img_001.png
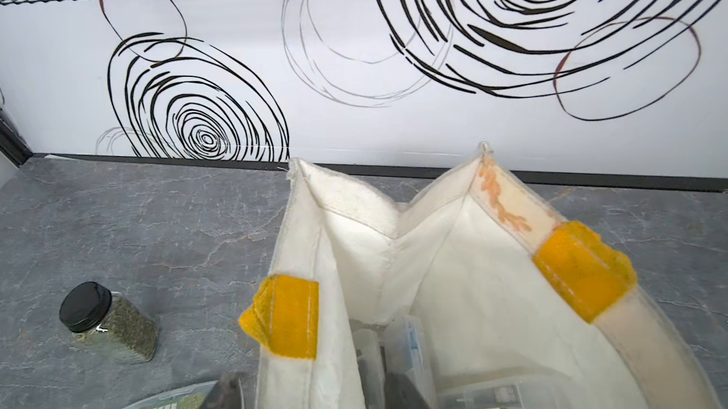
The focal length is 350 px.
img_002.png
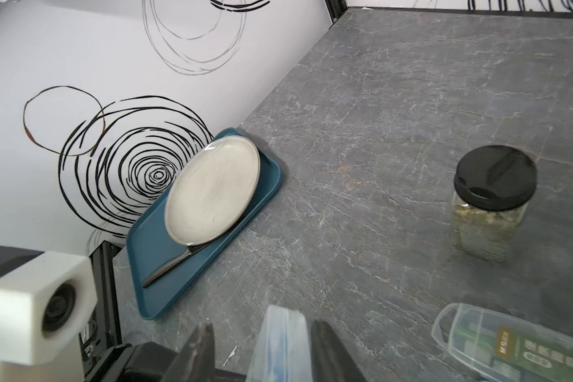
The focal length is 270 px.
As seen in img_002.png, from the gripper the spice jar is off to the right.
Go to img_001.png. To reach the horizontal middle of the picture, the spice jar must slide right.
